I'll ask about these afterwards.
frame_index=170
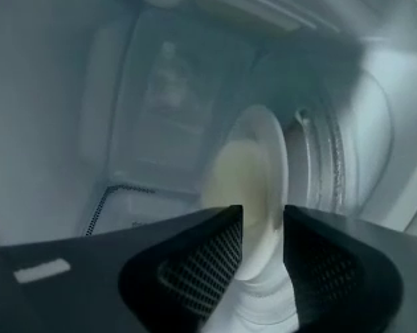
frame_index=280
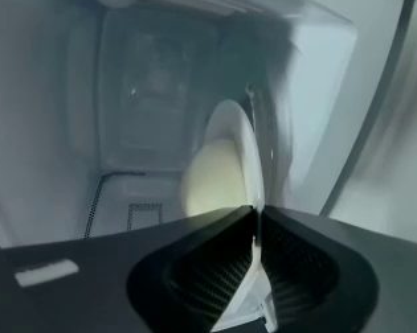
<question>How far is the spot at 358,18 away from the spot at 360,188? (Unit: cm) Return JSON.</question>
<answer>{"value_cm": 10.6}</answer>
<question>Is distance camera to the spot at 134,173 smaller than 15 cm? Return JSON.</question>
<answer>{"value": false}</answer>
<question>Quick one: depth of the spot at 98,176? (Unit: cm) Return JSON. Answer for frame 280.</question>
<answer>{"value_cm": 35.1}</answer>
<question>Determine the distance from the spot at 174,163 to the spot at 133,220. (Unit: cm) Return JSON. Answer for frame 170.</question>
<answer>{"value_cm": 11.1}</answer>
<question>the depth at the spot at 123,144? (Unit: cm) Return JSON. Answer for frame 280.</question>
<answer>{"value_cm": 36.5}</answer>
